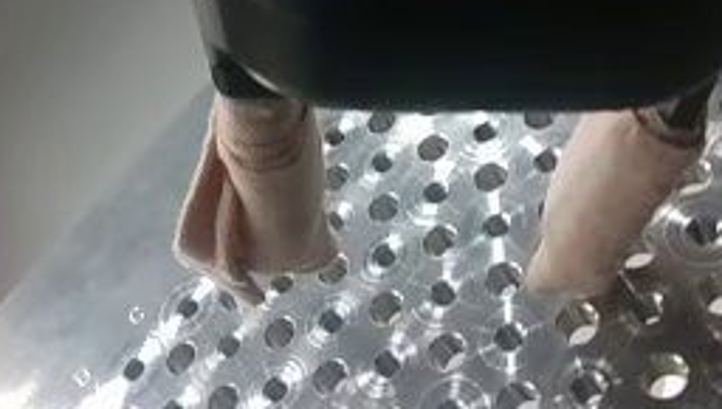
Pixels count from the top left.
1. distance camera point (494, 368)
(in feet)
roughly 0.6ft
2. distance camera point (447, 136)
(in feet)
roughly 0.7ft
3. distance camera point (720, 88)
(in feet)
roughly 0.6ft
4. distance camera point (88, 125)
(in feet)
roughly 5.1ft
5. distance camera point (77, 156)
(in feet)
roughly 4.9ft
